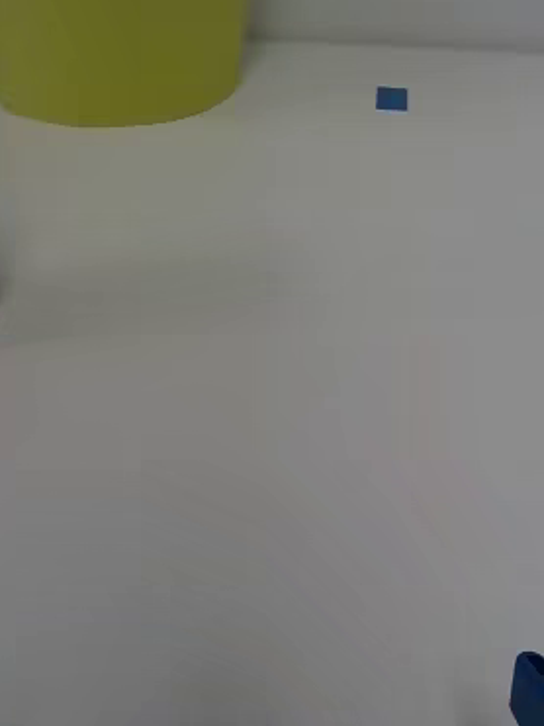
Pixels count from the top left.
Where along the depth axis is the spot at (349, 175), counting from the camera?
Around 41.1 cm
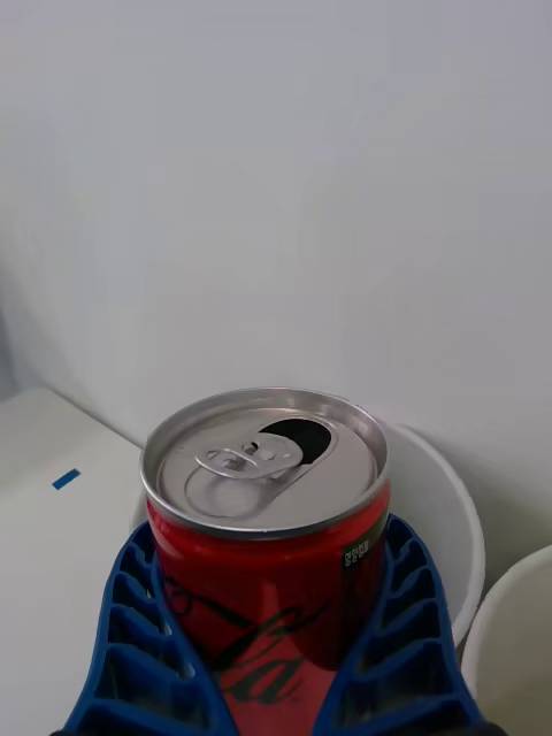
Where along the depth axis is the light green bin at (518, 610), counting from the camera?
Around 23.0 cm
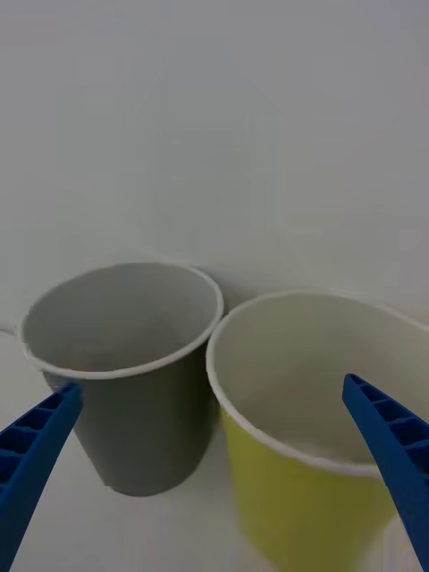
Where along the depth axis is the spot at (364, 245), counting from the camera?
Around 35.7 cm
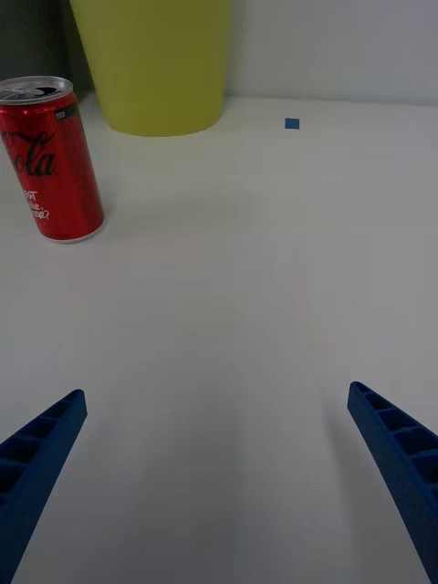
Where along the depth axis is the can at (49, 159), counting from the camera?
Around 22.9 cm
